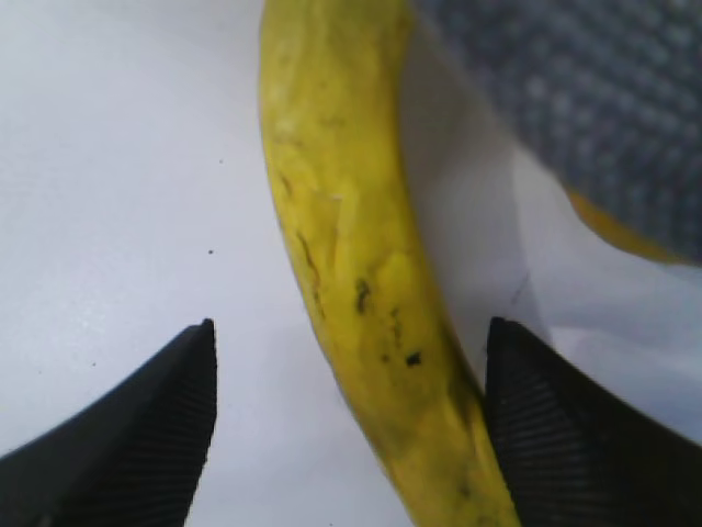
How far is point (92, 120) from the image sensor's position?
158 mm

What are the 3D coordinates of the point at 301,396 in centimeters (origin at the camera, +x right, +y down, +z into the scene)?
(-1.6, 4.8, 16.9)

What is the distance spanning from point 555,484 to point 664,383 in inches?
3.64

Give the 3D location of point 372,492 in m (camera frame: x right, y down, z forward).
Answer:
(0.006, 0.079, 0.172)

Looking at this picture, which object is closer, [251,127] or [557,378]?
[557,378]

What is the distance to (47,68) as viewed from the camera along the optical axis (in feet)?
0.513

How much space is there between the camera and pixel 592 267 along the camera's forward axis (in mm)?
153

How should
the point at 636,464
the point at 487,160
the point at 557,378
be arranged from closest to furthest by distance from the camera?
the point at 636,464 → the point at 557,378 → the point at 487,160

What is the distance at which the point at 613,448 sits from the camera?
72mm

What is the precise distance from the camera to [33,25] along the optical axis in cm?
15.4

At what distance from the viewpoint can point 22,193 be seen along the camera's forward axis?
0.164 meters

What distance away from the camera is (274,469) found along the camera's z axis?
6.84 inches

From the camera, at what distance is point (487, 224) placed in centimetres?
15.4

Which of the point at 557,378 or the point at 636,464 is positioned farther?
the point at 557,378

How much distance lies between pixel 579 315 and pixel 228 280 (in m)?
0.104

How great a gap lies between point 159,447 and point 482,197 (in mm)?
104

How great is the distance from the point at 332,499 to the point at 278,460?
0.022 meters
